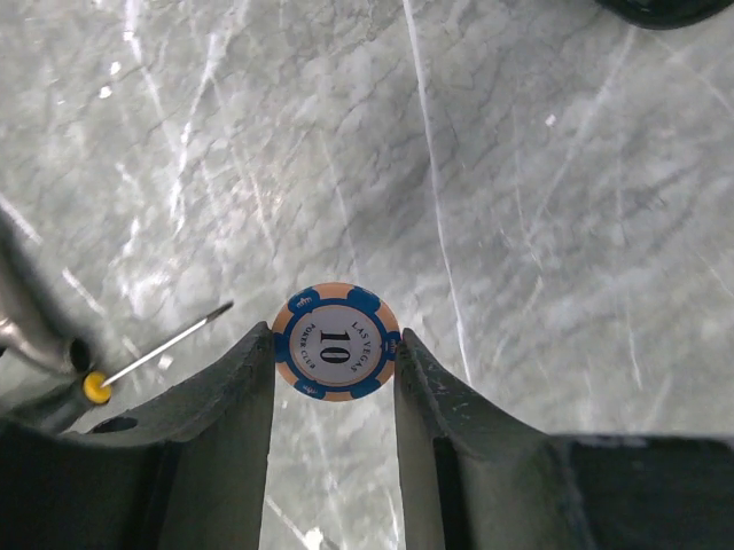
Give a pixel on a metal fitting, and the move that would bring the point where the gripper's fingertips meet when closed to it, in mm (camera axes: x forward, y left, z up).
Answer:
[1,296], offset (61, 150, 9)

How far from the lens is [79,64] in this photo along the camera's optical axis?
0.195 metres

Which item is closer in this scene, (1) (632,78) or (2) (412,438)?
(2) (412,438)

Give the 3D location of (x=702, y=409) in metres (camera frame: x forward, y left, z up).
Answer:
(0.237, -0.161, -0.065)

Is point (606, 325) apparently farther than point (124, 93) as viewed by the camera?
Yes

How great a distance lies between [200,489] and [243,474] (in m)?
0.028

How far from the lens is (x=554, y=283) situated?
0.219 m

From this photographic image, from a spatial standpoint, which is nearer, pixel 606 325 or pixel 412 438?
pixel 412 438

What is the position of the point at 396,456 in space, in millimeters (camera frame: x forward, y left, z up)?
(249, -15, -92)

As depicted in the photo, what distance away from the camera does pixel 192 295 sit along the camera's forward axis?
224 millimetres

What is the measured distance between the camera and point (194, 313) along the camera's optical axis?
22.7 centimetres

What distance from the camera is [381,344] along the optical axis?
147mm

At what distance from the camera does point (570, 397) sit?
0.774 feet

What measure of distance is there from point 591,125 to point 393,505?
20.5 cm

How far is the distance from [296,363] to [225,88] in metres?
0.118

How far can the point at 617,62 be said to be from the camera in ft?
0.628

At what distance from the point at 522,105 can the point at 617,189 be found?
5.4 cm

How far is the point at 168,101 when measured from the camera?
0.653 ft
